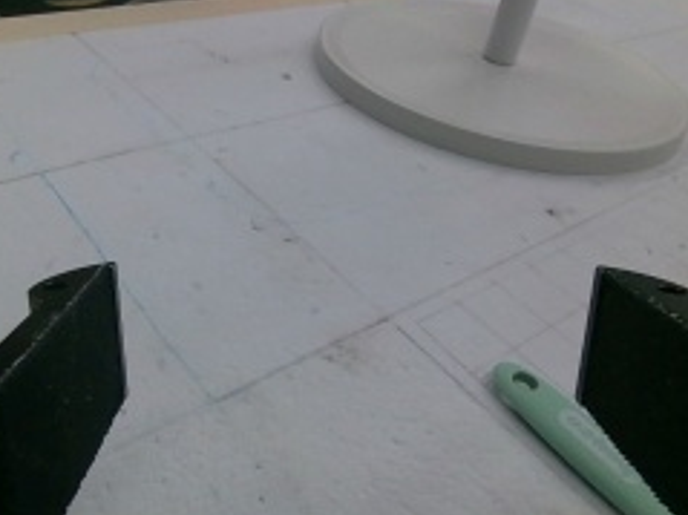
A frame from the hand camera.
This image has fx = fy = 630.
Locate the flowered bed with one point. This photo doesn't show any flowered bed.
Does this frame include the brush handle? Answer yes or no. yes
Range to the surface at column 231, row 76? A rough figure will do. Answer in a sentence. Looking through the camera, the surface at column 231, row 76 is about 33 cm away.
